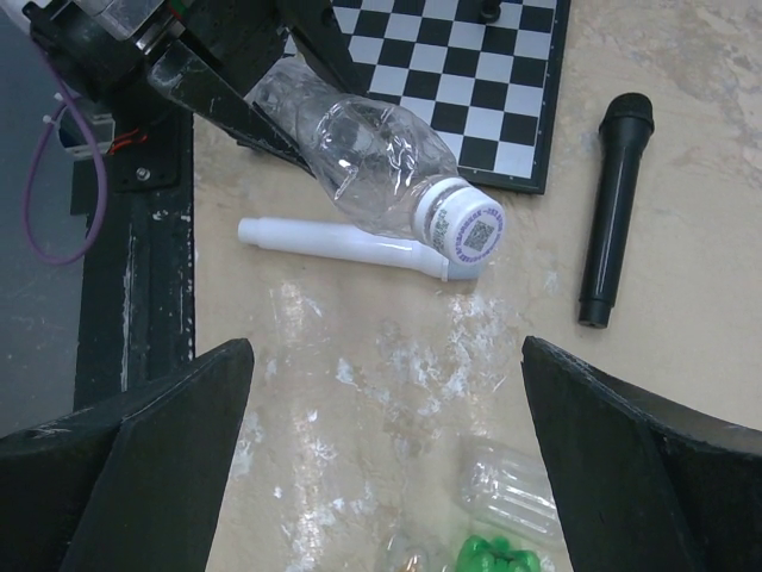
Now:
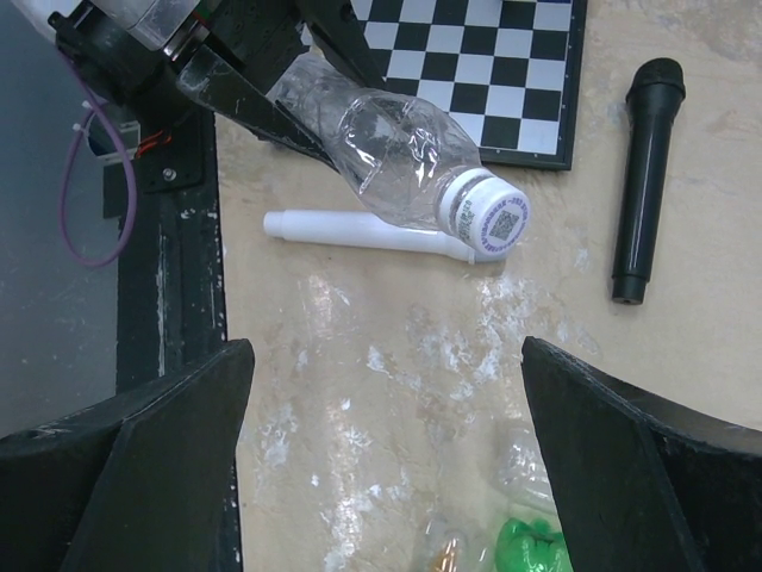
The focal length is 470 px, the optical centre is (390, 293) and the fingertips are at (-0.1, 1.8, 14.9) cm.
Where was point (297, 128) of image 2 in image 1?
[274, 131]
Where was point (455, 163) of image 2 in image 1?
[432, 172]
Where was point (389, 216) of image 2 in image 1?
[365, 223]
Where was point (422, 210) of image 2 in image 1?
[397, 218]
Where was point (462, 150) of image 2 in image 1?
[440, 160]
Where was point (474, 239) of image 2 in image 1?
[448, 248]
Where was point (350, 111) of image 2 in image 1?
[329, 116]
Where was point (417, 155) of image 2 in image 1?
[394, 162]
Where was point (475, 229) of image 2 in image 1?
[450, 238]
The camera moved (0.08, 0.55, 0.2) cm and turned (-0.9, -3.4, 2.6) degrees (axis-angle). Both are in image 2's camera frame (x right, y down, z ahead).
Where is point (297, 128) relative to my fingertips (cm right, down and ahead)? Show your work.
Same point in image 1: (274, 131)
Lens distortion: small
Without the rotation = (274, 131) rotated by (0.9, 3.4, -2.6) degrees = (295, 130)
Disparity in x = 295 - 297 = -2 px, too small to triangulate
Depth by eye ~ 24.4 cm
Right of the camera = (x - centre x) * depth / focal length = (297 - 390) * 24.4 / 470 = -4.8 cm
Down from the camera = (y - centre y) * depth / focal length = (128 - 293) * 24.4 / 470 = -8.6 cm
Offset = (right, down, depth) - fingertips = (-4.8, -8.6, 24.4) - (-0.1, 1.8, 14.9) = (-4.7, -10.4, 9.5) cm
Between the fingers? no
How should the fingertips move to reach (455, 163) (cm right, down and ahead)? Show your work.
Same point in image 1: (432, 172)
Lens distortion: small
Without the rotation = (432, 172) rotated by (0.9, 3.4, -2.6) degrees = (455, 161)
Disparity in y = 161 - 163 = -2 px, too small to triangulate
Depth by eye ~ 20.1 cm
Right of the camera = (x - centre x) * depth / focal length = (455 - 390) * 20.1 / 470 = 2.8 cm
Down from the camera = (y - centre y) * depth / focal length = (163 - 293) * 20.1 / 470 = -5.6 cm
Offset = (right, down, depth) - fingertips = (2.8, -5.6, 20.1) - (-0.1, 1.8, 14.9) = (2.9, -7.4, 5.2) cm
Between the fingers? no
